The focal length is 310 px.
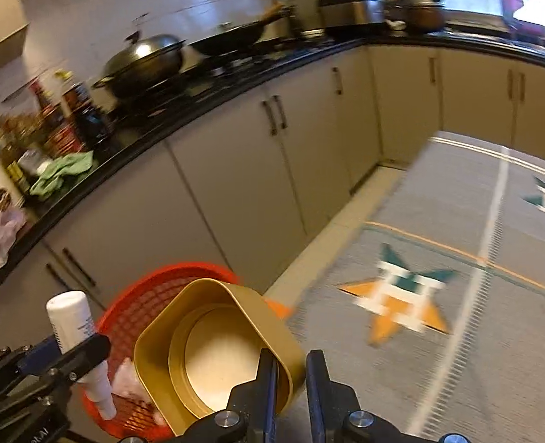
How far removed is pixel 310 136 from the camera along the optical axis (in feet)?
3.88

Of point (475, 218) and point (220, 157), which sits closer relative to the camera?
point (475, 218)

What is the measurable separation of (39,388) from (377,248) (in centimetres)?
29.6

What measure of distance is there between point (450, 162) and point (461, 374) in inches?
12.05

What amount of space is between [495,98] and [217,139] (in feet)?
3.86

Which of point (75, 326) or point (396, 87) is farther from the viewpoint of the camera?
point (396, 87)

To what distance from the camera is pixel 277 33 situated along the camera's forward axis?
1536 millimetres

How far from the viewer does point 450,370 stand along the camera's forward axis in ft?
0.59

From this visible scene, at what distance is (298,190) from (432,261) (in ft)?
3.18

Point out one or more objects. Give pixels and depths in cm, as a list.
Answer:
- bottle (73, 320): 15.6 cm
- gold square container (212, 358): 12.7 cm

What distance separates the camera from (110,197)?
26.51 inches

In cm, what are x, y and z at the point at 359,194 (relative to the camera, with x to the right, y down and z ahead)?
(45.2, -15.1, 157.6)

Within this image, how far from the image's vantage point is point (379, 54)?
4.246 ft

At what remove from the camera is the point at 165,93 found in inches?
37.74

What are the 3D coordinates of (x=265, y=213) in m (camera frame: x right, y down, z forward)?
(-0.023, -0.027, 1.105)

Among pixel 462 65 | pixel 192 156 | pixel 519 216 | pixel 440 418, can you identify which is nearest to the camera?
pixel 440 418

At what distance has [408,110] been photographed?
1390 millimetres

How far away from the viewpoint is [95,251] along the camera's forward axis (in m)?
0.67
